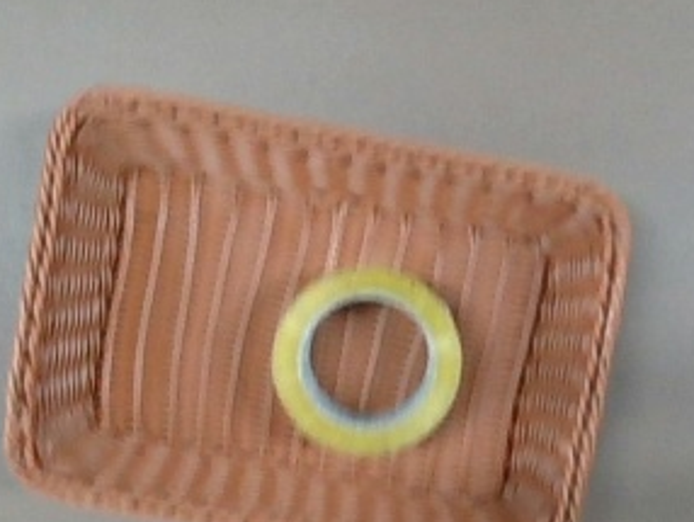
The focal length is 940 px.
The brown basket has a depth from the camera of 606 millimeters.
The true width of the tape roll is 117 millimeters.
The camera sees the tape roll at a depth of 589 millimeters.
